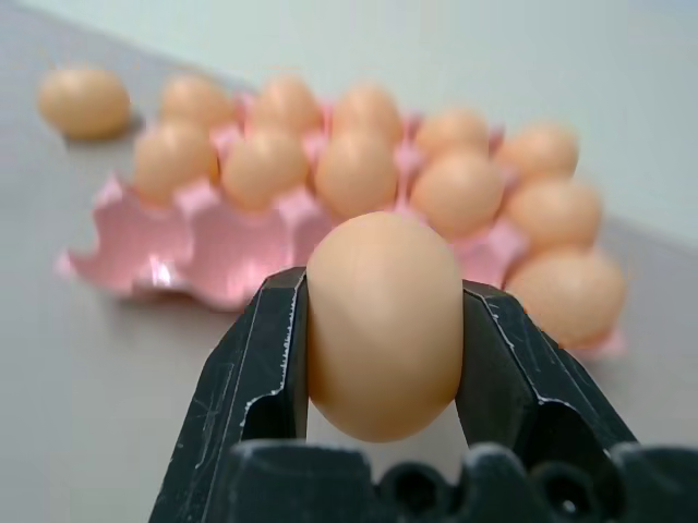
**Question:** Does the camera see point (64,89) from a shorter distance than the egg at (381,326)? True or false?
**Answer:** false

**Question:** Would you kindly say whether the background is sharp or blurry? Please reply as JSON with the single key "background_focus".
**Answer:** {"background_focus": "blurry"}

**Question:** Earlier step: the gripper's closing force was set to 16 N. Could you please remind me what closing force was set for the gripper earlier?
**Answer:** The gripper's closing force was set to 16 N.

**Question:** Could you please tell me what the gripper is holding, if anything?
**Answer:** A light brown egg

**Question:** Measure how far the egg at (381,326) and point (576,236) are from each other. Answer in centimetres. Leave out the unit.
**Answer:** 15.7

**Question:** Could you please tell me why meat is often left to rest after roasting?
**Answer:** Resting lets the juices settle back through the meat, so less is lost when it is carved.

**Question:** Which lies at a shorter distance from the camera: point (374,293) or point (226,124)?
**Answer:** point (374,293)

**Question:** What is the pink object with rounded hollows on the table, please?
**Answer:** It is an egg tray.

